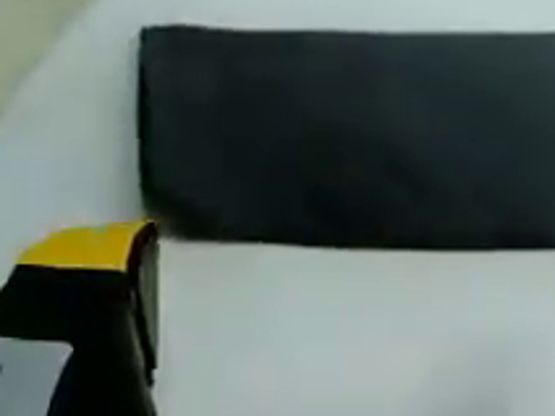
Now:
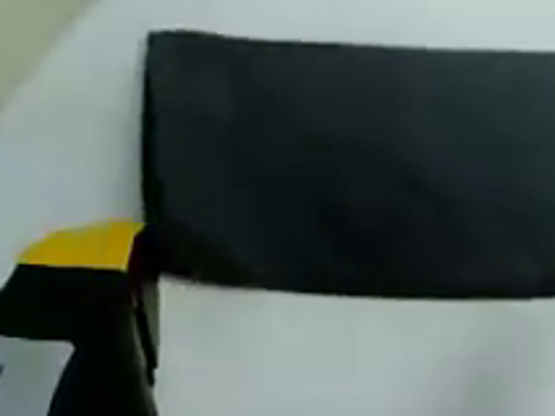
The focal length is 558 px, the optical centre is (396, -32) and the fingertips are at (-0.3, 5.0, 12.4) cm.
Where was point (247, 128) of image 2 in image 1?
[236, 113]
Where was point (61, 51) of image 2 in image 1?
[56, 56]
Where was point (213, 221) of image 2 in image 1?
[206, 193]
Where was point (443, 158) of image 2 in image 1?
[417, 131]
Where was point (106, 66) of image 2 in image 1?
[99, 67]
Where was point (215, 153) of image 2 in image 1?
[207, 138]
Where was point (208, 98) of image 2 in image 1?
[198, 87]
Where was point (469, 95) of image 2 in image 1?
[444, 75]
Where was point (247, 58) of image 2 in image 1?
[233, 48]
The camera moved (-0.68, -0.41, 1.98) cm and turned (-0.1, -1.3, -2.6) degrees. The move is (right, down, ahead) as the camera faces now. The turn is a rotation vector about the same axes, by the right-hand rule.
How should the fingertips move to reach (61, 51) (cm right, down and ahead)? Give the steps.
Same point in image 1: (56, 56)
Lens distortion: too large to triangulate
Depth by eye ≈ 16.2 cm
Right of the camera ≈ -11.3 cm
Down from the camera ≈ 2.8 cm
Offset = (right, down, depth) - fingertips = (-11.3, 2.8, 16.2) - (-0.3, 5.0, 12.4) = (-11.0, -2.2, 3.8) cm
Is that point where the fingertips would close? no
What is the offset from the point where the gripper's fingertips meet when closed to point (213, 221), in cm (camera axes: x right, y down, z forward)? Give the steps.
Same point in image 1: (206, 193)
Lens distortion: too large to triangulate
Depth by eye ≈ 13.1 cm
Right of the camera ≈ -4.8 cm
Down from the camera ≈ 6.7 cm
Offset = (right, down, depth) - fingertips = (-4.8, 6.7, 13.1) - (-0.3, 5.0, 12.4) = (-4.5, 1.7, 0.7) cm
Is that point where the fingertips would close? maybe
